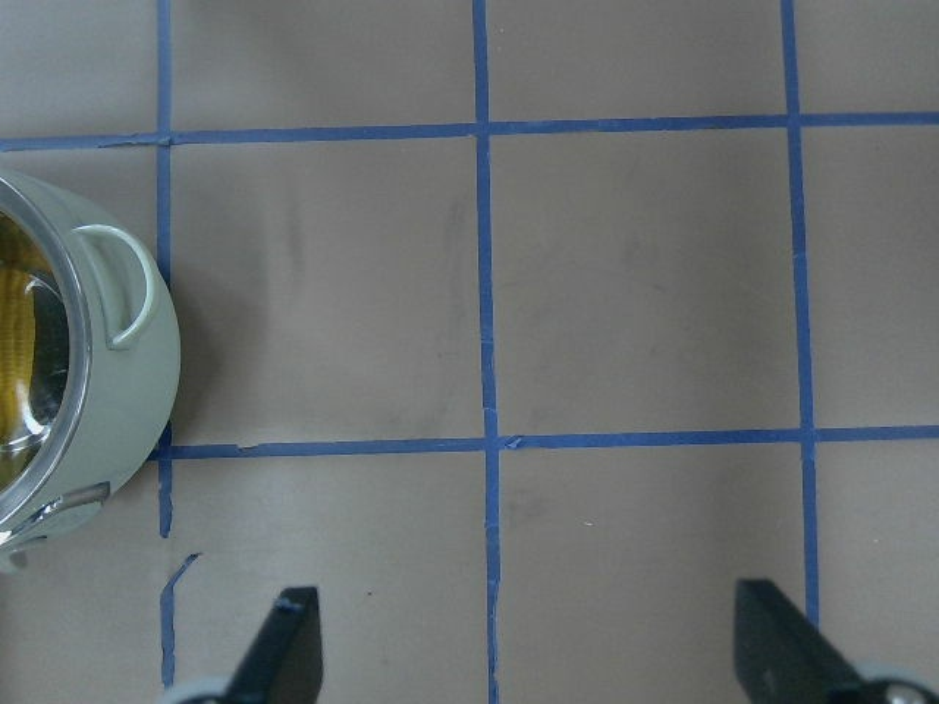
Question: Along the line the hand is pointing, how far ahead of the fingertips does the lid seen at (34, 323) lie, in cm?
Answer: 30.6 cm

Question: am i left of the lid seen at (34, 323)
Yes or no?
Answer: no

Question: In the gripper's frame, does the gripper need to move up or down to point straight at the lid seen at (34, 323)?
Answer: up

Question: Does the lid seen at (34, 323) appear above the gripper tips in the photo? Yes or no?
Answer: yes

